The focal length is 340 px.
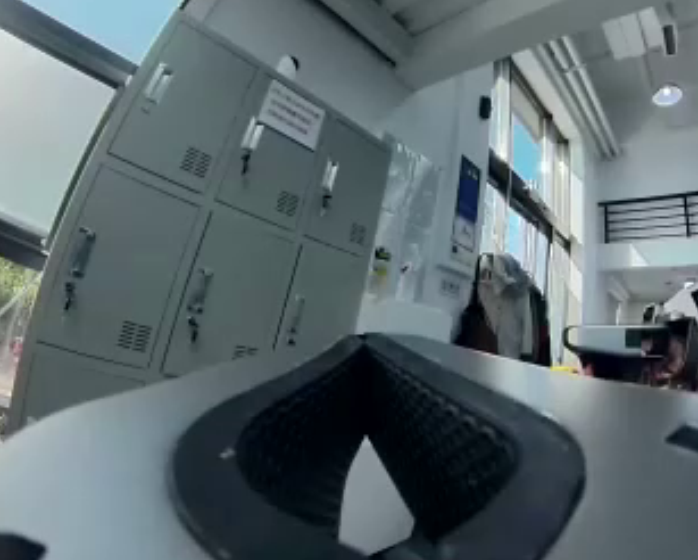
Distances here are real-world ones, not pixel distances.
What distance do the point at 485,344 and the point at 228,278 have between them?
2.08 metres

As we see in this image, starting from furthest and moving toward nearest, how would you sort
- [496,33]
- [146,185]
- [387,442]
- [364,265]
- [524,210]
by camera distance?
[524,210] > [496,33] > [364,265] > [146,185] > [387,442]

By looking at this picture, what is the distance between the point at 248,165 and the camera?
900 millimetres

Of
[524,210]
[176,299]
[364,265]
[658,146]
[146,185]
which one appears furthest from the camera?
[658,146]

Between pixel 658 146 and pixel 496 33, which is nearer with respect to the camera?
pixel 496 33

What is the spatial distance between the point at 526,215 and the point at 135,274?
423.8 cm

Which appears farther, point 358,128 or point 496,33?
point 496,33

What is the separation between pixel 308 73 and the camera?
1.47 meters

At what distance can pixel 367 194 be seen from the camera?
1.20 meters

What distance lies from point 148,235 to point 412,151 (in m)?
1.15

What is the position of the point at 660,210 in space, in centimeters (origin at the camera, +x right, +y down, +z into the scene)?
(550.4, -84.2, 478.4)

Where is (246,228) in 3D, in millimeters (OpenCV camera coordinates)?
(-282, -132, 922)

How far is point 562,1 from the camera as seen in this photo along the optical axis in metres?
1.04

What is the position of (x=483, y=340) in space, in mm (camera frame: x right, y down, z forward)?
(952, 462, 2462)

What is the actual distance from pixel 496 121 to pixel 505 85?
685mm

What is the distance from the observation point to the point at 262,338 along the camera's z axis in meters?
0.99

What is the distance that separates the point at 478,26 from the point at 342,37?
0.76 metres

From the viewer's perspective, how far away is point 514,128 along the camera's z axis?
378.9 cm

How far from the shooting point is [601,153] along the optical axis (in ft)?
18.40

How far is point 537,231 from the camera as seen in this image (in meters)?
4.16

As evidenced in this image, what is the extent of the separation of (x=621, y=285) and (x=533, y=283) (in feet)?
15.46

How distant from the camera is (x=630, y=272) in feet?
17.37
